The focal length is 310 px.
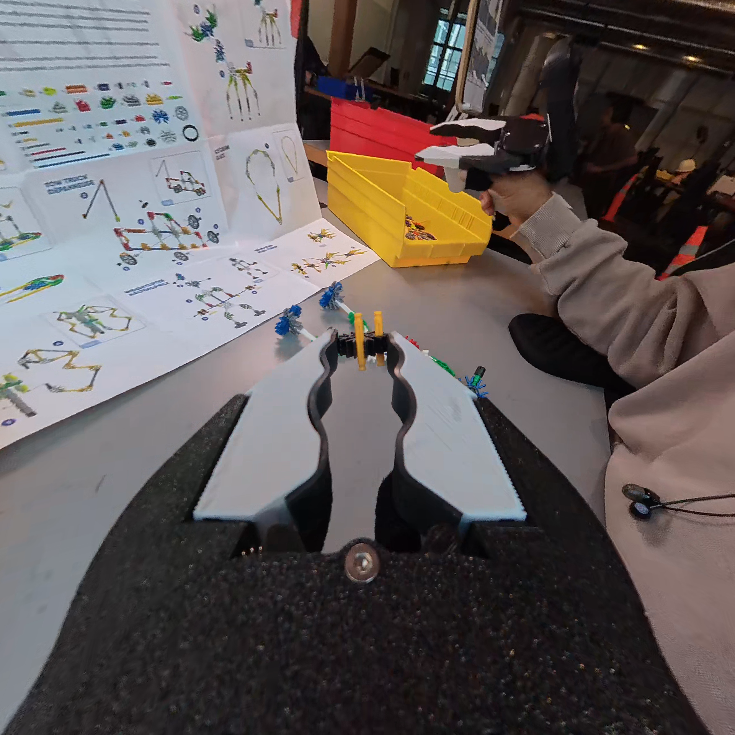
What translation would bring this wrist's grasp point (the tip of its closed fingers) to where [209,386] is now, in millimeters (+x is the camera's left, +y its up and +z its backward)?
(140, -32, -122)

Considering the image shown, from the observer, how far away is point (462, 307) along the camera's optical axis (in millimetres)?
482

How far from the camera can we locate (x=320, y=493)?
0.233 ft

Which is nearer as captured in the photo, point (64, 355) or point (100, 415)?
point (100, 415)

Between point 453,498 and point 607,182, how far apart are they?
4.72 m

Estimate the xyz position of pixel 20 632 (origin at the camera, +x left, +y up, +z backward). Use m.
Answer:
(0.168, -0.128, -0.149)

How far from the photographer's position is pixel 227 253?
0.44 meters

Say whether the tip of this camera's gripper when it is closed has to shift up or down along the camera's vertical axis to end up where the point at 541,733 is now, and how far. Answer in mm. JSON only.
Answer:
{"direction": "down", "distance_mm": 58}

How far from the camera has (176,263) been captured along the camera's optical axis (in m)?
0.40

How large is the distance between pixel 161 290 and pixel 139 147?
0.483 ft

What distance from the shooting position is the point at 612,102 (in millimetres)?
4378

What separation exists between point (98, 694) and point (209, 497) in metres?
0.03

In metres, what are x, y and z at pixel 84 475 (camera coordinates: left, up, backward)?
(0.186, -0.071, -0.202)

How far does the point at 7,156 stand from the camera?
256 millimetres

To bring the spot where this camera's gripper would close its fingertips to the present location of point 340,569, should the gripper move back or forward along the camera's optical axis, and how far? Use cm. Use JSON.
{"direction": "back", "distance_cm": 10.1}

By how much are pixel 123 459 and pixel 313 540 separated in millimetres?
144

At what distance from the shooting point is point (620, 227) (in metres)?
3.36

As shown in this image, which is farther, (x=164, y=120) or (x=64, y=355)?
(x=164, y=120)

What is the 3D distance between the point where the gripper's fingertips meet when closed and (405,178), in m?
0.71

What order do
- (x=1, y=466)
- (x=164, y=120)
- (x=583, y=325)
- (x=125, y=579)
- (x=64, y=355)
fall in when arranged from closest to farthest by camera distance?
(x=125, y=579) → (x=1, y=466) → (x=64, y=355) → (x=164, y=120) → (x=583, y=325)

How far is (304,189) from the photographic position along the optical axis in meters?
0.53

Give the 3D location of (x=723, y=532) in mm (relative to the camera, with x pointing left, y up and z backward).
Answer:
(-234, -108, -202)

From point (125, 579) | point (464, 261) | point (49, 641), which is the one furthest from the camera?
point (464, 261)

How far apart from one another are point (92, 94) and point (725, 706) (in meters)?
0.63

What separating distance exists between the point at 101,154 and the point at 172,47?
0.14 m

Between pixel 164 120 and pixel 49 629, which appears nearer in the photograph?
pixel 49 629

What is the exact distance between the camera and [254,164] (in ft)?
1.48
